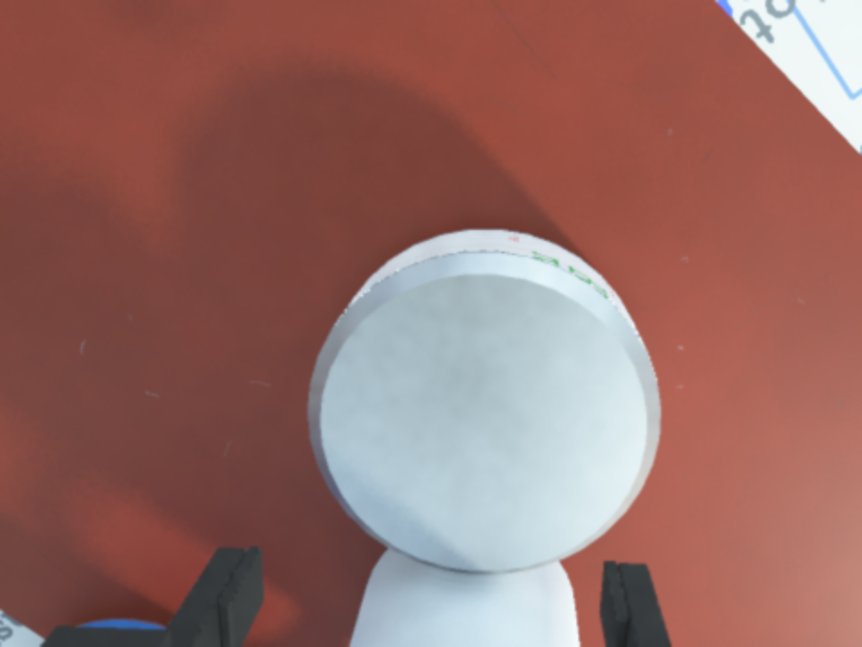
- Which is closest to the pincers, the can at (485, 405) or pixel (737, 403)?
- The answer is the can at (485, 405).
- Estimate how much forward motion is left before the fingertips draw level with pixel (137, 434).
- Something like 8.2 cm.
- Align with pixel (94, 135): left or right?
- Left, I think.
- If I'm looking through this camera, how far away is pixel (94, 135)?
- I'd estimate 19.5 cm.
- So is pixel (137, 434) left of the fingers, or right of them?
- Left, as far as I can tell.
